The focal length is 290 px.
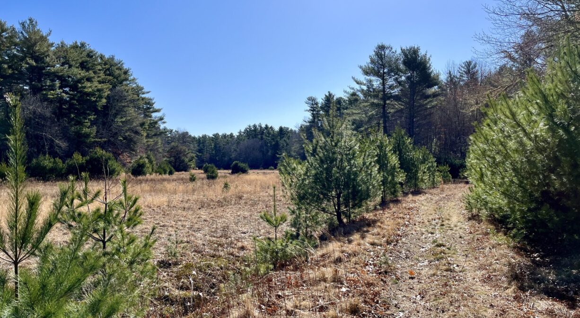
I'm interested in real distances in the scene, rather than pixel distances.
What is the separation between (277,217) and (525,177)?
4.25m

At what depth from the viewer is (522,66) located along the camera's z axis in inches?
402

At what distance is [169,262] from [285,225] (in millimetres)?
4667

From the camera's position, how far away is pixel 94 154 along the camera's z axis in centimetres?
2172

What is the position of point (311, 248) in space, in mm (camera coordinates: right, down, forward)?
(403, 1680, 5504)

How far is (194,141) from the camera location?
69.0 m

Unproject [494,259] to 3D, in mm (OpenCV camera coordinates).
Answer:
(3453, 1693, 4969)

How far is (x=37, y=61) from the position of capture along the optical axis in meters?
23.4

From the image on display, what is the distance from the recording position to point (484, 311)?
11.6 ft

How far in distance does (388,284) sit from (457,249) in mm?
2289

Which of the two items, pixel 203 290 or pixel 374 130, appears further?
pixel 374 130

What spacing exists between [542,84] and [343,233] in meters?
5.28

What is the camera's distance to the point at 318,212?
874 cm

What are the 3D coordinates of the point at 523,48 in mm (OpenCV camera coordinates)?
(7614, -3587, 9578)

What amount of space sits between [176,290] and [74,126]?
1065 inches

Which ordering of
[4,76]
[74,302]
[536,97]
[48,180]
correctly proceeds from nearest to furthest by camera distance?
[74,302], [536,97], [48,180], [4,76]

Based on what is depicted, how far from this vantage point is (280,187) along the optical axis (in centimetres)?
2022

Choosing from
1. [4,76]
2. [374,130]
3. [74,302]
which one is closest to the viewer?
[74,302]

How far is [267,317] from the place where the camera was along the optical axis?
11.8 ft

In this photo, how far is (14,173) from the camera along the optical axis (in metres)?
1.78

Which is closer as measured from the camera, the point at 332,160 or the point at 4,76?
the point at 332,160

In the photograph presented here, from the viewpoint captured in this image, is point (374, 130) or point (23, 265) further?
point (374, 130)

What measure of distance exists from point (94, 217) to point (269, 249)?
9.94 ft
